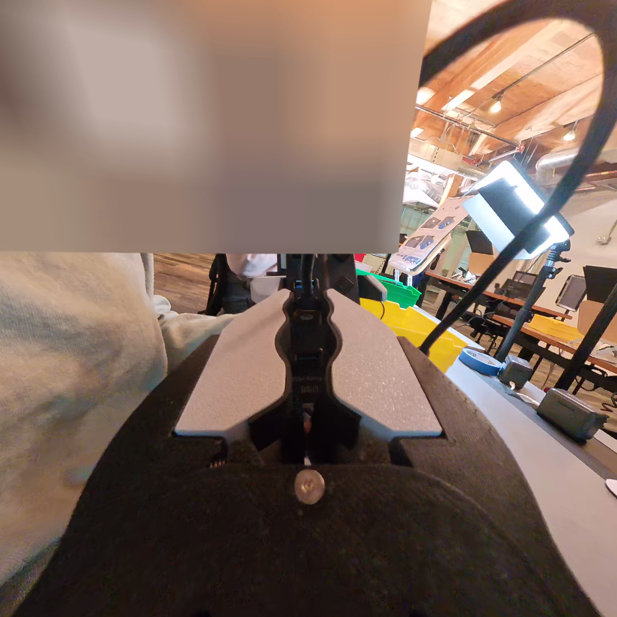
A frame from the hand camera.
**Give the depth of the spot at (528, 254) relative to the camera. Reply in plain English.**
That's 72.6 cm.

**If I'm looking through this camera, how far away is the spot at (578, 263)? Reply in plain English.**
Its depth is about 430.6 cm.

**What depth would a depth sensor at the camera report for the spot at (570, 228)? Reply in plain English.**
The camera is 68.8 cm from the spot at (570, 228).

